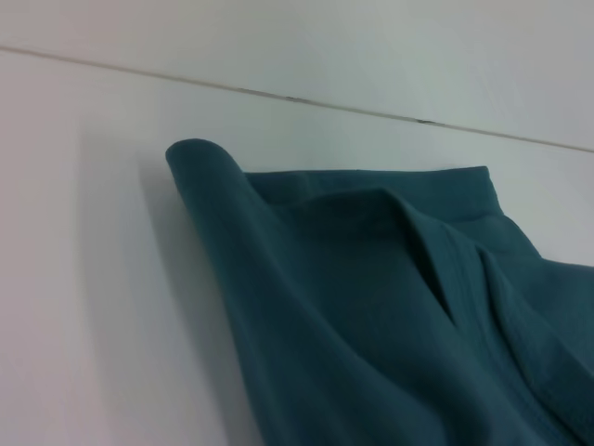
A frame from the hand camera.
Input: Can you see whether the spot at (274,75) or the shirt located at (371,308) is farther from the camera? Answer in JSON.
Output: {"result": "spot at (274,75)"}
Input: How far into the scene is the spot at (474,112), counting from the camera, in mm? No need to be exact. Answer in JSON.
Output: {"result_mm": 440}
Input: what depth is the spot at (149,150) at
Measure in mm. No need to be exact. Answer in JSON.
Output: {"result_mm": 263}
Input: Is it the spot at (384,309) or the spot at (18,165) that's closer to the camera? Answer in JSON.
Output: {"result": "spot at (18,165)"}
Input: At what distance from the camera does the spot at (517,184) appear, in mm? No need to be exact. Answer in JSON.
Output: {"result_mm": 419}
